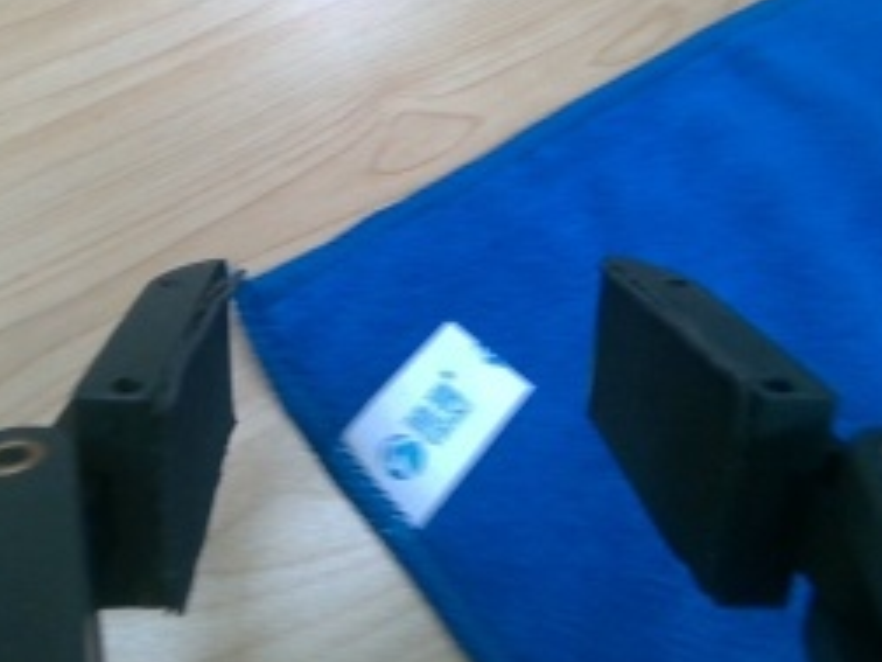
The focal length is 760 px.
Q1. If the blue microfibre cloth near (824, 159) were shoved to the right across the picture, would it head toward the middle or the edge?
(A) the edge
(B) the middle
A1. (A)

Q2. To get the blue microfibre cloth near (824, 159) centred in the shot as soon as possible, should the camera turn left or right?
(A) left
(B) right
A2. (B)

